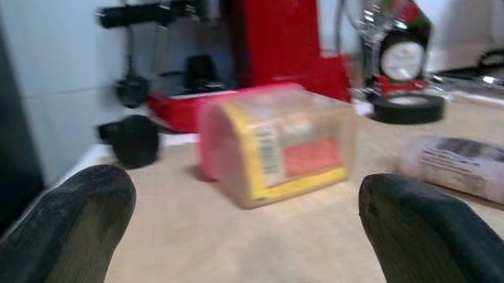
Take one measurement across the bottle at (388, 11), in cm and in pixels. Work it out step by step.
Physical span ~ 8.0 cm
Edges: (366, 11), (422, 11)
Span in pixels = 422 - 366 = 56 px
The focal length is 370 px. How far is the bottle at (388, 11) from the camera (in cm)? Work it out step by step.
Depth = focal length * physical span / span in pixels = 370 * 8.0 / 56 = 52.9 cm
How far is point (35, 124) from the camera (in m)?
0.626
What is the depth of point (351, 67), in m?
0.564
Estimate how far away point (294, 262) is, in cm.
17.3
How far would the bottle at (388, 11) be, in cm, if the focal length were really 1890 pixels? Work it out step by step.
Depth = focal length * physical span / span in pixels = 1890 * 8.0 / 56 = 270.0 cm
